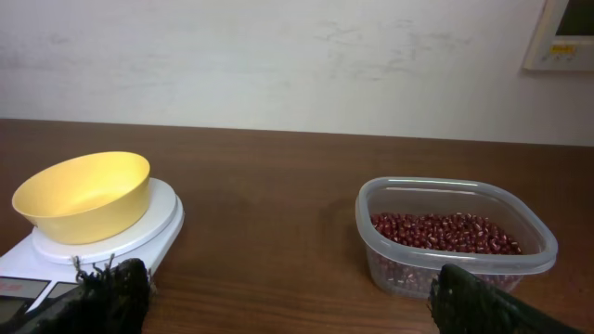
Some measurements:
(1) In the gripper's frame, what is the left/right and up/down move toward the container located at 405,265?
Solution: right 92mm and down 109mm
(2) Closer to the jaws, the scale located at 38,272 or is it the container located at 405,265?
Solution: the container
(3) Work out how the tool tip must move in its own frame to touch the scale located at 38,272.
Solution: left 240mm, down 135mm and forward 139mm
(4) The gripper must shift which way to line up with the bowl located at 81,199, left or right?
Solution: left
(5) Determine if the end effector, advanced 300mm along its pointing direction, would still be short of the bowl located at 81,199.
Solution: no
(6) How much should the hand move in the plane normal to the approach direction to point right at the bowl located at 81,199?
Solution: left 246mm and down 106mm
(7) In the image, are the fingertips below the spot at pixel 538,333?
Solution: no
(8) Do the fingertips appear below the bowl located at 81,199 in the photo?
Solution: yes
